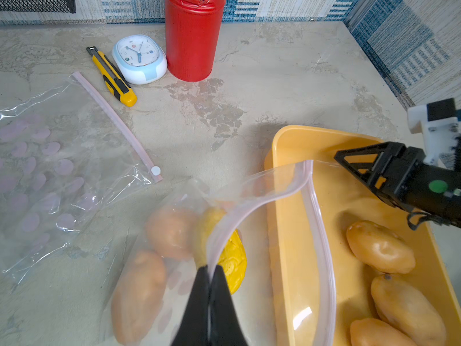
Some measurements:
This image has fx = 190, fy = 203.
Prompt: When shrinking the frame from the right edge only, which survives the crop longest, the clock or the potato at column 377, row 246?
Response: The clock

Prompt: If the clock and the potato traded places in a tray, with the potato moving to where the clock is, which way in the image would the potato move, left or right?
Response: Left

Prompt: Trimming the picture strip by strip from its top, does the clock survive longer than the potato?
Response: No

Prompt: If the camera swivels sideways, in which direction, left or right, does the bag at column 49, row 159 get centred before it is lost?
Response: Left

